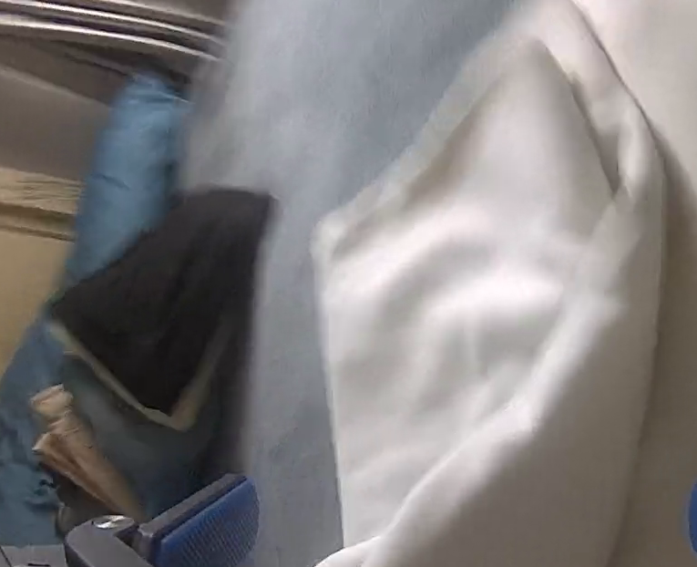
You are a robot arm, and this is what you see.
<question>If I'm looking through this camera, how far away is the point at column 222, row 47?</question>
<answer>approximately 37.1in</answer>
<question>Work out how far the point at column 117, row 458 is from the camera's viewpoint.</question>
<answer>approximately 26.7in</answer>
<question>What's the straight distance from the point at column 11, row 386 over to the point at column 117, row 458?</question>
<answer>approximately 26.7in</answer>
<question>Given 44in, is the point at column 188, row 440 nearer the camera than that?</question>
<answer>yes</answer>
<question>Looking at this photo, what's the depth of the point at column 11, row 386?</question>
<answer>approximately 47.6in</answer>
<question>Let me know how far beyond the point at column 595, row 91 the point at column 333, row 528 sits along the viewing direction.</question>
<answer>approximately 5.9in</answer>
